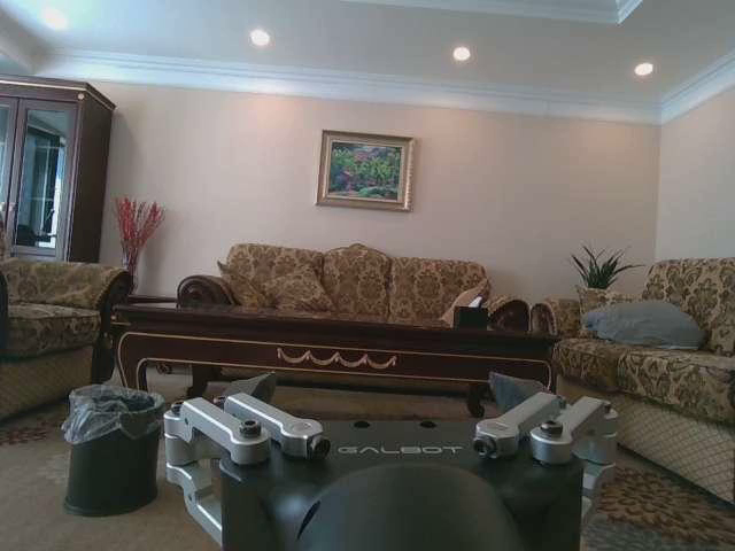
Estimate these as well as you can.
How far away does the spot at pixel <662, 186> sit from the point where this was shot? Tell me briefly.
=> About 12.8 ft.
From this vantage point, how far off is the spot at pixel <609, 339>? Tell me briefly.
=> Estimated at 7.1 ft.
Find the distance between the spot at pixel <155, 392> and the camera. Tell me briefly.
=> About 8.0 ft.
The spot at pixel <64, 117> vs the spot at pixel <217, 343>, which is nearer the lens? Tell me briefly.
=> Should be the spot at pixel <217, 343>.
